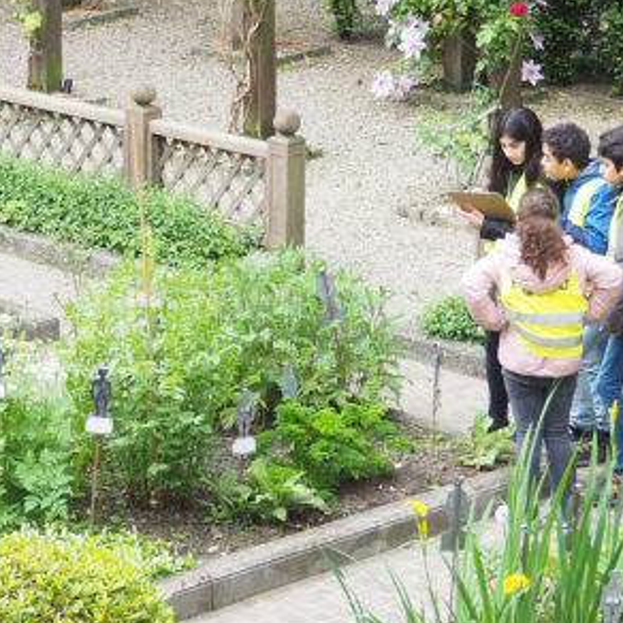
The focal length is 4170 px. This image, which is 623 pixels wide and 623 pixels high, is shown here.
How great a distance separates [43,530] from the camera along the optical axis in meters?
15.4

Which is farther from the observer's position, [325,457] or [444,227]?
[444,227]

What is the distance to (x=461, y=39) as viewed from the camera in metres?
29.0

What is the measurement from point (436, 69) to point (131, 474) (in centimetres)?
1312

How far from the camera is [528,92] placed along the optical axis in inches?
1157

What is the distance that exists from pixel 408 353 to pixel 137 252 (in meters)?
2.74

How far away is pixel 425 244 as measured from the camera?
77.2 feet

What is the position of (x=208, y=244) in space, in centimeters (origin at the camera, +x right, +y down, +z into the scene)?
(-54, -35, 2196)

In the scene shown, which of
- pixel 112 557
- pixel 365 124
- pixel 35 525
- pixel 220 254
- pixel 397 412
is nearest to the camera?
pixel 112 557

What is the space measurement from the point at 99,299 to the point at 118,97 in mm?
12460

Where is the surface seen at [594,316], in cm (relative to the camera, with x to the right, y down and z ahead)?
(107, 2, 1583)

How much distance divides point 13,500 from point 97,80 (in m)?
14.5

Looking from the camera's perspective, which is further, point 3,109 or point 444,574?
point 3,109

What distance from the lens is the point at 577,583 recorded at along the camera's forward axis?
12.6 m

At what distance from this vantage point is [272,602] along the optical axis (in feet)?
50.2

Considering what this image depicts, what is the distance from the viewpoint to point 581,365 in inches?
659

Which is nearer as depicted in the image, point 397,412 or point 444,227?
point 397,412

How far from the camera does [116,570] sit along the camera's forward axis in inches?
434

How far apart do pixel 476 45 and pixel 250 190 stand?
15.0 ft

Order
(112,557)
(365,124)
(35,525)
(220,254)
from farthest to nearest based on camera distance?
(365,124), (220,254), (35,525), (112,557)

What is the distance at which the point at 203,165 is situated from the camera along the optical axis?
75.5ft

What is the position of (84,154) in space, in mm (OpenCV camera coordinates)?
(-1322, -912, 24259)

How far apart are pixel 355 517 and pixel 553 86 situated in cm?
1404
